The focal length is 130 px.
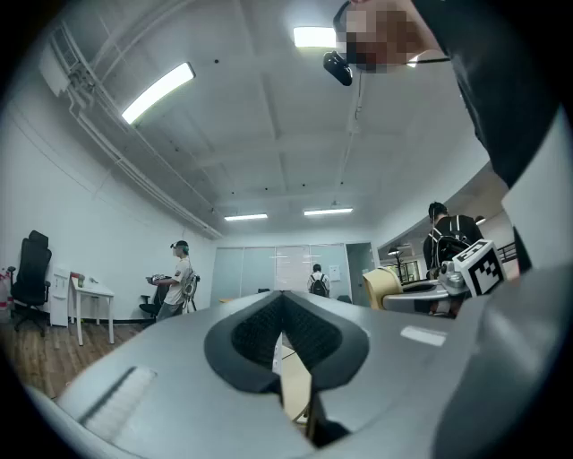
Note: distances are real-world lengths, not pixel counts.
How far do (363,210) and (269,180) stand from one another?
3781 mm

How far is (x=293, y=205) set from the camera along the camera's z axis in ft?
15.51

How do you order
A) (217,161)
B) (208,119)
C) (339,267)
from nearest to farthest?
(208,119) < (217,161) < (339,267)

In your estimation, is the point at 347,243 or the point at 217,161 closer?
the point at 217,161

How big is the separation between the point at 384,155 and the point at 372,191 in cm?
143.3

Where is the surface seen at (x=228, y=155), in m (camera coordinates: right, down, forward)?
(-1.371, -1.756, 2.826)

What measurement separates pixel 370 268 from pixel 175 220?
655.4cm

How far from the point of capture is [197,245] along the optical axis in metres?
4.21

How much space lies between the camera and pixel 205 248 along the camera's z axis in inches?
181.20

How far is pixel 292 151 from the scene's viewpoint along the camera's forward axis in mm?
2864

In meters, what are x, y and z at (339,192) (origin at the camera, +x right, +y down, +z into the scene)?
(1.741, -1.210, 4.143)

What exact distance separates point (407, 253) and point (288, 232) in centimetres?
425.4

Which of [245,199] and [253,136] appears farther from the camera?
[245,199]

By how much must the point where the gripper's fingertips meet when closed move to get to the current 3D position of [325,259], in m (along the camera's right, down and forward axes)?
(1.304, 0.966, 4.260)

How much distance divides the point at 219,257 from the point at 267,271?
2.05 metres

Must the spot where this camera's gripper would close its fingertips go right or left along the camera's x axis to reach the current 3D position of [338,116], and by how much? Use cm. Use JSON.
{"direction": "right", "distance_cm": 103.0}

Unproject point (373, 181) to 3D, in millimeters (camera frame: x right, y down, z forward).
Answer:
(2722, -1491, 3641)

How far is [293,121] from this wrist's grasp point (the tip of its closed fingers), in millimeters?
3049

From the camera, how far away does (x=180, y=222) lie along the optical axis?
139.84 inches

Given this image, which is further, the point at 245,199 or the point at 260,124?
the point at 245,199

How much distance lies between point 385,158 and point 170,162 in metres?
5.66

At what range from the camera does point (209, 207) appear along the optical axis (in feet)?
14.54

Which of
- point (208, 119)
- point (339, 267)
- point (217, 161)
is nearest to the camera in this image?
point (208, 119)

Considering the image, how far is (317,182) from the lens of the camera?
3.76m

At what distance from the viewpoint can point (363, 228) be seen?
4.57m

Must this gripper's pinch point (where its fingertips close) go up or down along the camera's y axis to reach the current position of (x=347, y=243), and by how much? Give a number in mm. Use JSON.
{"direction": "down", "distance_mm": 441}

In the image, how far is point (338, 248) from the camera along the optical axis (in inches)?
175.69
